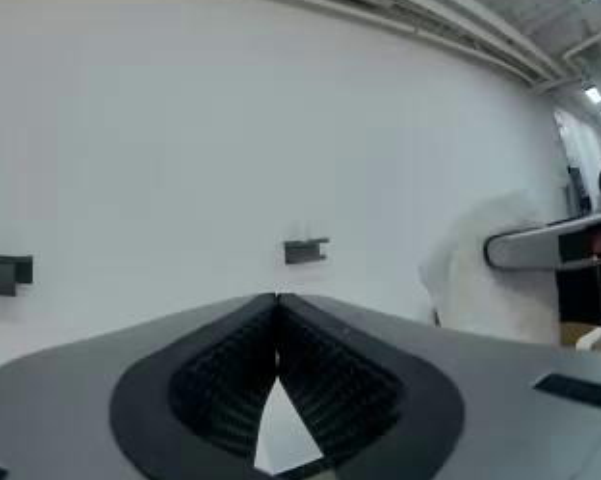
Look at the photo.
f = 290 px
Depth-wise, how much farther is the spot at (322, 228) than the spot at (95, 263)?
0.48m

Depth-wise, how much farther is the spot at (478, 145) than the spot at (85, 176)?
1.36m

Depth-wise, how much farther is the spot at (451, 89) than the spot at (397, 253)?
0.53m

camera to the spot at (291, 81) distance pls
1.44m

